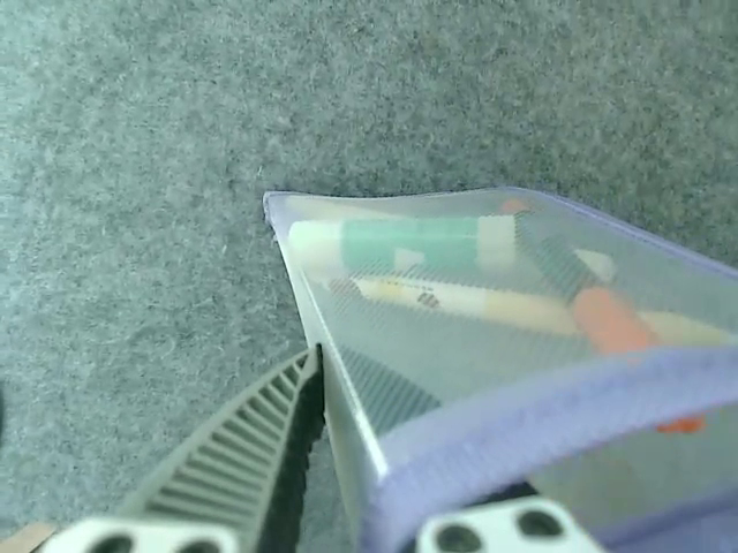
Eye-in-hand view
### If you measured straight from the surface at (149,38) to the grey carpet at pixel (140,173) with a ruler, what would you get?
About 6.2 cm

### If you measured straight from the surface at (381,45) to the surface at (460,160) with a ruler, what would you get?
About 7.3 cm

### If you measured straight from the surface at (599,44) to the surface at (148,50) with a ruler, what would you get?
About 24.6 cm

### If you measured straight from the surface at (197,235) to the surface at (453,127) with a ruler, what would you get?
About 14.6 cm

### Which one's further back, the grey carpet at pixel (140,173) or the surface at (599,44)?
The surface at (599,44)

### How far away does the surface at (453,127) sit from the point where this was shot?
About 28.3 cm

### How far back from the lens is the surface at (381,45)?
About 26.9 cm

